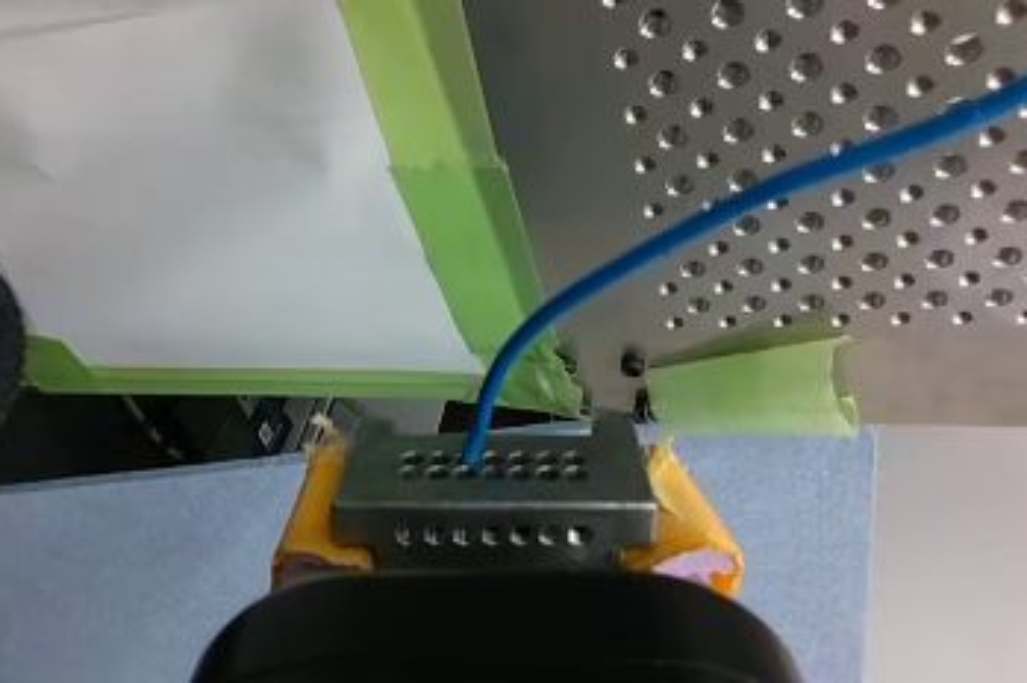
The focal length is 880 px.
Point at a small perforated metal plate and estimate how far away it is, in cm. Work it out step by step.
Pixel: (498, 499)
Edges: (336, 497), (651, 493)
Apparent size = sqrt((651 - 336)^2 + (497 - 493)^2) = 315 px
Real size: about 3.9 cm
Distance = focal length * real size / apparent size = 880 * 3.9 / 315 = 10.9 cm
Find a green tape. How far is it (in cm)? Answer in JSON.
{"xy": [439, 169], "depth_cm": 31.7}
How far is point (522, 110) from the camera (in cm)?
28.9
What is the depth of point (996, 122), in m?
0.26
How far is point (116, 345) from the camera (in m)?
0.48
